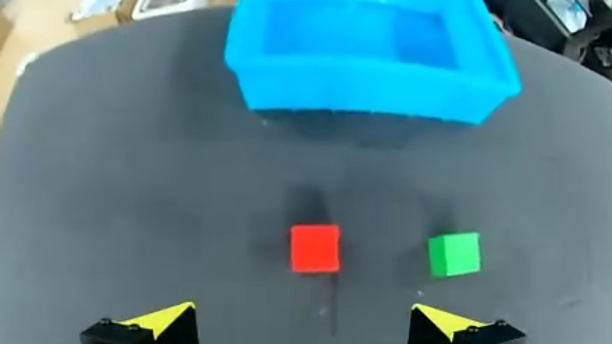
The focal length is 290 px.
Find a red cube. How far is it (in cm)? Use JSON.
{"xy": [315, 247], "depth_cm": 19.0}
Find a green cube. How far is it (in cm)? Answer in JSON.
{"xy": [452, 254], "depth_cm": 18.9}
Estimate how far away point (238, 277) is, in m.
0.212
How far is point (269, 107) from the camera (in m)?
0.243
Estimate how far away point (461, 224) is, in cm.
22.2
